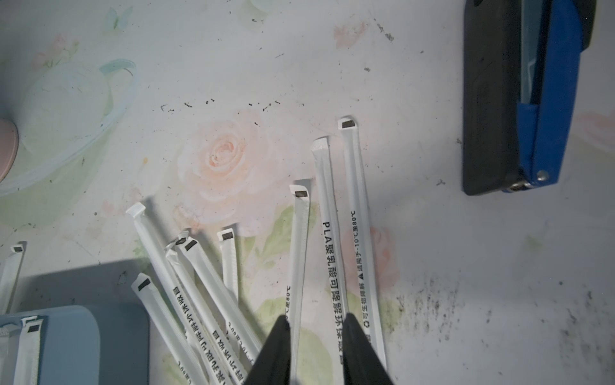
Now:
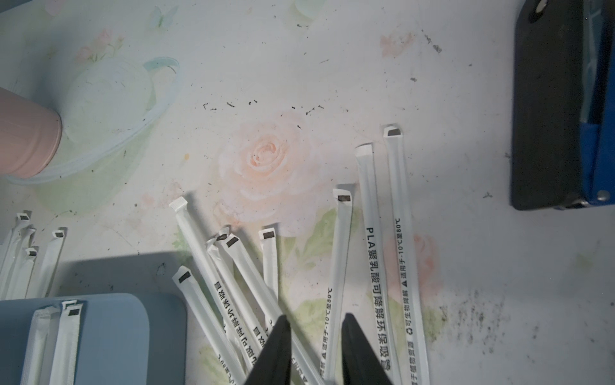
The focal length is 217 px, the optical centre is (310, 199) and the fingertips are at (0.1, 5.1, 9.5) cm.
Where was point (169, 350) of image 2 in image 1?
[127, 360]
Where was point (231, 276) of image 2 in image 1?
[190, 280]
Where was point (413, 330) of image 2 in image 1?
[370, 322]
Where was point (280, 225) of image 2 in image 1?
[239, 225]
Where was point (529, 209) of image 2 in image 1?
[478, 193]
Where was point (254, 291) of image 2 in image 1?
[213, 294]
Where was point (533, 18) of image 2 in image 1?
[477, 1]
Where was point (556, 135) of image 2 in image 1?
[498, 118]
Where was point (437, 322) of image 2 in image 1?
[394, 313]
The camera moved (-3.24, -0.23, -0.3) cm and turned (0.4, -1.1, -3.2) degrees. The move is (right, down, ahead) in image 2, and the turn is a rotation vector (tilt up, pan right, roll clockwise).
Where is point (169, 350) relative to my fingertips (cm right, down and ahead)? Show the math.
Same point in image 1: (127, 360)
Lens distortion: small
Without the rotation = (127, 360) rotated by (-0.4, 1.1, 3.2) degrees = (125, 349)
Shift in x = 125 - 169 = -44 px
Pixels from centre = 125 - 310 = -185 px
Depth = (focal length * move right - pixels from centre * move ahead) / shift = (217 * (-3.24) - (-185) * (-0.3)) / (-44) = (-703.08 - 55.5) / (-44) = -758.58 / (-44) = 17.2 cm
Right of the camera ~ -11.2 cm
Down from the camera ~ 11.2 cm
Offset = (right, down, depth) - fingertips = (-11.2, 11.2, 17.2) - (0.1, 5.1, 9.5) = (-11.3, 6.1, 7.7) cm
Is that point where the fingertips would close? no
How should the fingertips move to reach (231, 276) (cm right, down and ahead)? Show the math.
Same point in image 1: (190, 280)
Lens distortion: small
Without the rotation = (190, 280) rotated by (-0.4, 1.1, 3.2) degrees = (191, 274)
Shift in x = 191 - 231 = -40 px
Pixels from centre = 191 - 310 = -119 px
Depth = (focal length * move right - pixels from centre * move ahead) / shift = (217 * (-3.24) - (-119) * (-0.3)) / (-40) = (-703.08 - 35.7) / (-40) = -738.78 / (-40) = 18.5 cm
Right of the camera ~ -6.7 cm
Down from the camera ~ 6.1 cm
Offset = (right, down, depth) - fingertips = (-6.7, 6.1, 18.5) - (0.1, 5.1, 9.5) = (-6.8, 1.0, 9.0) cm
Is that point where the fingertips would close? no
